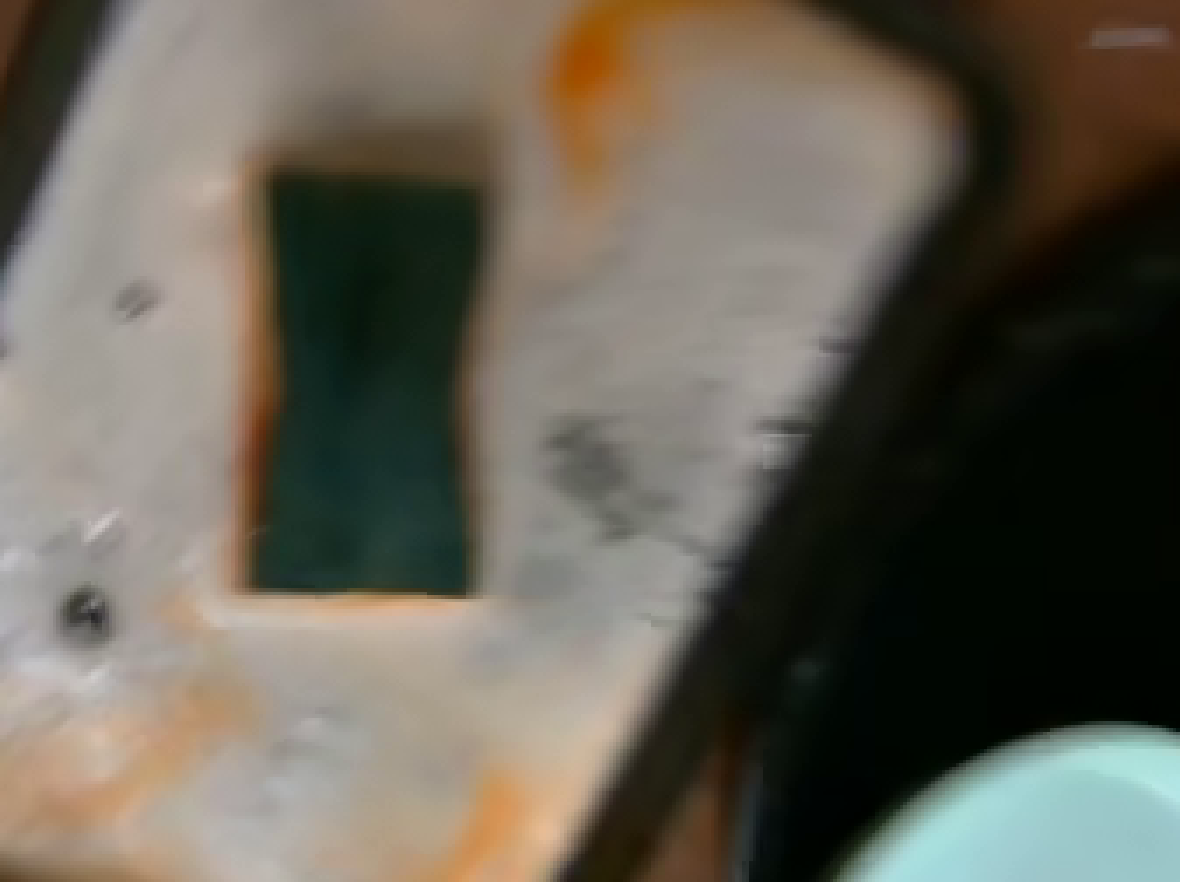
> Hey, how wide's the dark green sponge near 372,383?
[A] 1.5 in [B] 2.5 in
A
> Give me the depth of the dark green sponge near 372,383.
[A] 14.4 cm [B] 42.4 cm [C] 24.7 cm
C
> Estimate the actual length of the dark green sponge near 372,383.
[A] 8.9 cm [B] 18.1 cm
A
